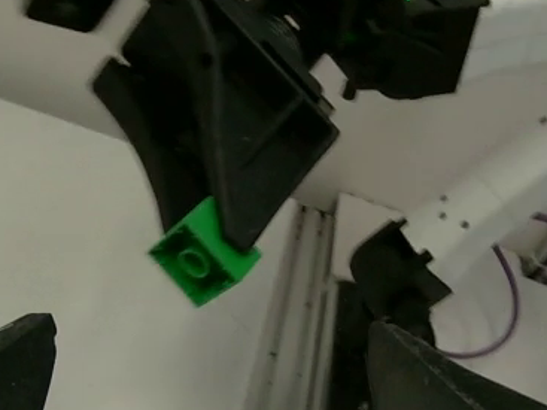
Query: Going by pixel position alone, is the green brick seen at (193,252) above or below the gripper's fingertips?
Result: above
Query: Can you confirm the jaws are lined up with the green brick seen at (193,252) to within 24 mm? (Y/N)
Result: N
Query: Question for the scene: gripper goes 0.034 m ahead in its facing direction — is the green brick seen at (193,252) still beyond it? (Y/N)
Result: Y
